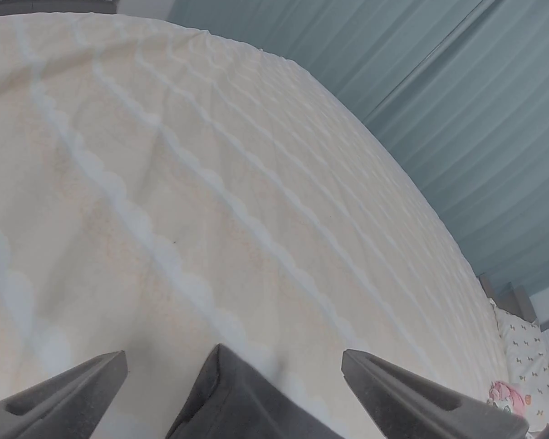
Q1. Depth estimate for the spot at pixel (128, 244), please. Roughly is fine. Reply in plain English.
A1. Looking through the camera, the spot at pixel (128, 244) is about 4 in away.

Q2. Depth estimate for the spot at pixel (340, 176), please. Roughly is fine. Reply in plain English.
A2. Looking through the camera, the spot at pixel (340, 176) is about 15 in away.

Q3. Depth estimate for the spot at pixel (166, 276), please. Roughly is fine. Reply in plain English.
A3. Looking through the camera, the spot at pixel (166, 276) is about 5 in away.

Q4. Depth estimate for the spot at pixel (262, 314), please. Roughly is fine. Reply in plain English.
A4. Looking through the camera, the spot at pixel (262, 314) is about 6 in away.

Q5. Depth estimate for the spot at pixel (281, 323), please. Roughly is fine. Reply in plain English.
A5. Looking through the camera, the spot at pixel (281, 323) is about 6 in away.

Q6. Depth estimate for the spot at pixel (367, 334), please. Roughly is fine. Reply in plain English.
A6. Looking through the camera, the spot at pixel (367, 334) is about 8 in away.

